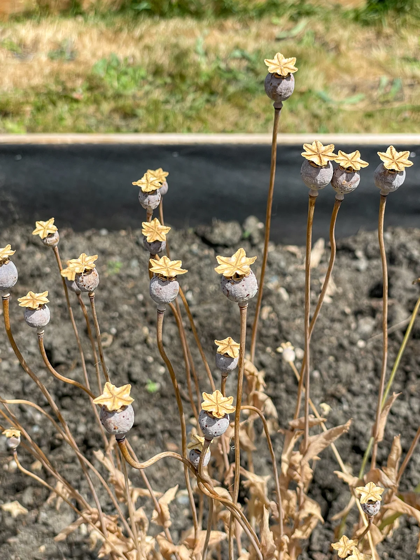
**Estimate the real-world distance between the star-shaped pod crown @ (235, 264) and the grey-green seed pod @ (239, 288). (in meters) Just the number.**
0.012

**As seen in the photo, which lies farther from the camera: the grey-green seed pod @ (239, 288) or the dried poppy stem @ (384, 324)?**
dried poppy stem

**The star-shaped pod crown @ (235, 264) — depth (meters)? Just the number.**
0.396

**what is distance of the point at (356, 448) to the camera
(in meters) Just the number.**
0.751

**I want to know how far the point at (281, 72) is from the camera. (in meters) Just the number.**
0.452

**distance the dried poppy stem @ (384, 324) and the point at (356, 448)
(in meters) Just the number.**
0.274

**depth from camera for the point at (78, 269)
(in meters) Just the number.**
0.447

